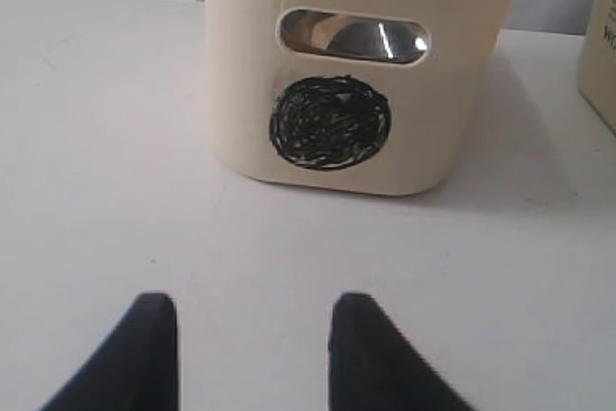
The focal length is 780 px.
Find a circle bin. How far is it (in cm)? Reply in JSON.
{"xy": [304, 118], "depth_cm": 43.7}
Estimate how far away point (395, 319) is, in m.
0.38
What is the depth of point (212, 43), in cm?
44.3
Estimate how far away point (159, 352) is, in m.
0.10
